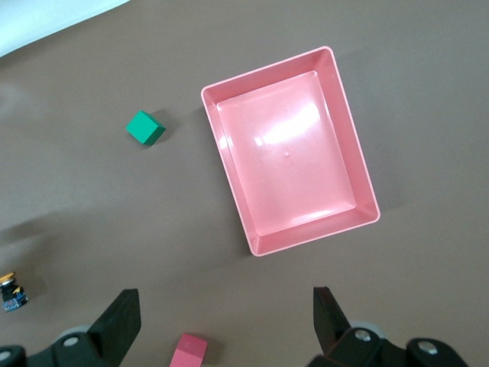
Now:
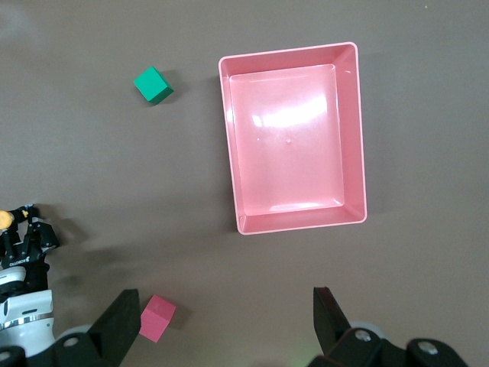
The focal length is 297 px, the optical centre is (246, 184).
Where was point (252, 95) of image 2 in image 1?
[241, 117]
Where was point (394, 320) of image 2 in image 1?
[437, 318]
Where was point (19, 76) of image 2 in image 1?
[22, 144]
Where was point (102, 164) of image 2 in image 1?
[111, 211]
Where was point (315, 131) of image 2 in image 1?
[310, 139]
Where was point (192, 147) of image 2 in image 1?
[193, 179]
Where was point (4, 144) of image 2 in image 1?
[18, 210]
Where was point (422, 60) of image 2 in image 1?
[403, 48]
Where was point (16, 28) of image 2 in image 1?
[14, 102]
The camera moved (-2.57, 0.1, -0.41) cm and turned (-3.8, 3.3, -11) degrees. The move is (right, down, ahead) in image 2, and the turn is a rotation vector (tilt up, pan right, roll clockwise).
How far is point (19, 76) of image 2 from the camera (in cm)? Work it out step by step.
In image 1: (22, 144)
Lens distortion: small
Corrected for the turn = (22, 144) rotated by (3.8, -3.3, 11) degrees = (5, 75)
Shift in x = 5 - 19 = -14 px
Pixels from centre = 5 - 246 = -241 px
Depth = (focal length * move right - pixels from centre * move ahead) / shift = (297 * (-2.57) - (-241) * (-0.41)) / (-14) = (-763.29 - 98.81) / (-14) = -862.1 / (-14) = 61.6 cm
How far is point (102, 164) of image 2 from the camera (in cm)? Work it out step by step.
In image 1: (111, 211)
Lens distortion: small
Corrected for the turn = (111, 211) rotated by (3.8, -3.3, 11) degrees = (89, 163)
Shift in x = 89 - 102 = -13 px
Pixels from centre = 89 - 246 = -157 px
Depth = (focal length * move right - pixels from centre * move ahead) / shift = (297 * (-2.57) - (-157) * (-0.41)) / (-13) = (-763.29 - 64.37) / (-13) = -827.66 / (-13) = 63.7 cm
